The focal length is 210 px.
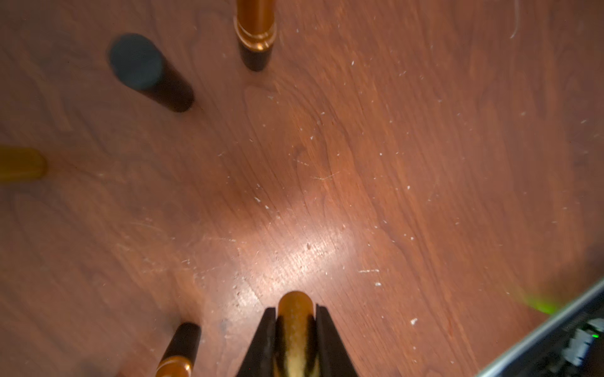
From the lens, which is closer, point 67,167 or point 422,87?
point 67,167

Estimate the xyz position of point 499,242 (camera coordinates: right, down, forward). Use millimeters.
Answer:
(193, 43, 202)

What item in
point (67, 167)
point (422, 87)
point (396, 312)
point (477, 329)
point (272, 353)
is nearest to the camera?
point (272, 353)

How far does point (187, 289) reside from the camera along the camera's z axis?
6.00 inches

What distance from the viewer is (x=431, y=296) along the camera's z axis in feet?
0.646

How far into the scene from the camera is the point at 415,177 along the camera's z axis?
17.4 cm

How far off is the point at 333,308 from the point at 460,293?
12.9cm

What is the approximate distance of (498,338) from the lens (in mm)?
223

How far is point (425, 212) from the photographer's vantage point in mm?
181

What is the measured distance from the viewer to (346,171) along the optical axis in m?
0.161

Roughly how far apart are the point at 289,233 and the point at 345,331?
10.0 centimetres

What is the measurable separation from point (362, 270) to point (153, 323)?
162 millimetres

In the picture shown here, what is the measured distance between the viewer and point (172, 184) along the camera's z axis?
0.140 meters

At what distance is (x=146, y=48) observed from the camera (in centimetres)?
8.9

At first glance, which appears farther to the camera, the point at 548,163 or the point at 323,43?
the point at 548,163

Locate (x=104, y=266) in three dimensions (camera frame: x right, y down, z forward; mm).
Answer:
(-128, 45, 140)

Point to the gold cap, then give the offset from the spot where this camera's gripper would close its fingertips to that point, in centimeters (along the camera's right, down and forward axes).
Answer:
(296,329), offset (0.0, -0.5, -2.0)

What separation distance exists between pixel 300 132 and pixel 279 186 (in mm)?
39
